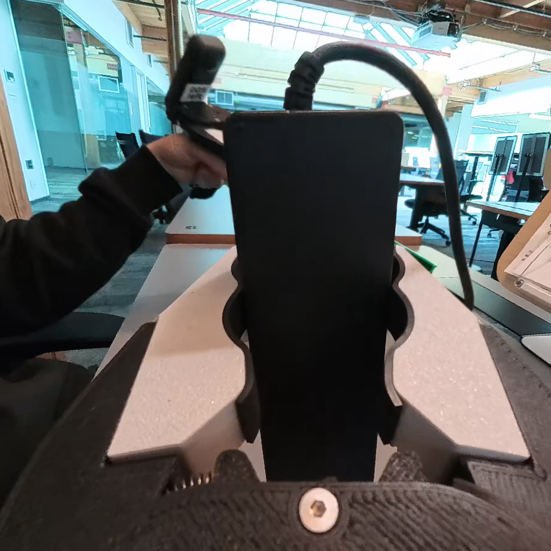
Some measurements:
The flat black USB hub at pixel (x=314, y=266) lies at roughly 10.0 centimetres from the camera.
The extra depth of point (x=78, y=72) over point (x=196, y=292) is 508.7 centimetres.
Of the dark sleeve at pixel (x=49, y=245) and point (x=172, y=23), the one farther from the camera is point (x=172, y=23).
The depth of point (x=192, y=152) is 45.4 centimetres.
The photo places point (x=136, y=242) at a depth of 49.2 centimetres.
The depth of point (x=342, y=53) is 9.3 centimetres.
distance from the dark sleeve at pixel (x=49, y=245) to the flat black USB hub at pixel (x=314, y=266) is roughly 44.3 centimetres
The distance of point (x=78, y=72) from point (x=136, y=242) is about 605.2 centimetres.
